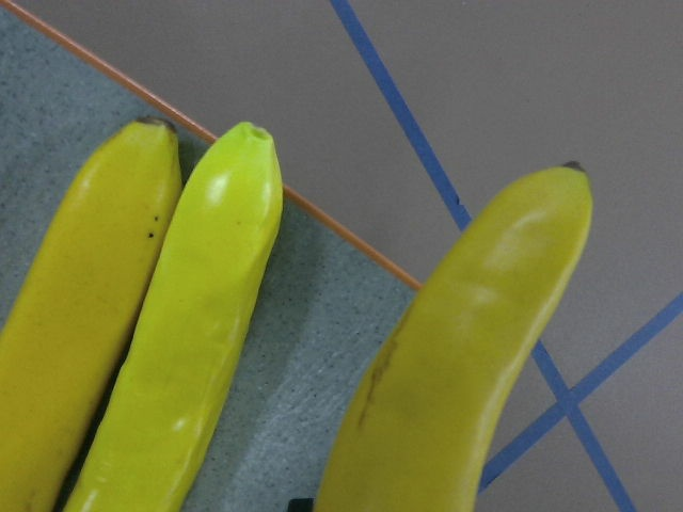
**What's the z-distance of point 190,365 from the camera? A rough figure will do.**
~6 in

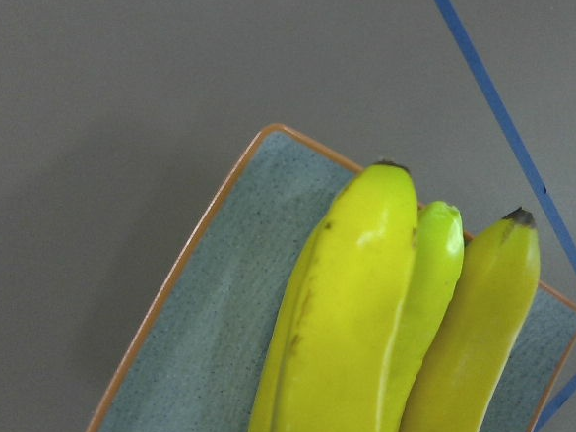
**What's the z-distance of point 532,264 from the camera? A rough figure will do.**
~8 in

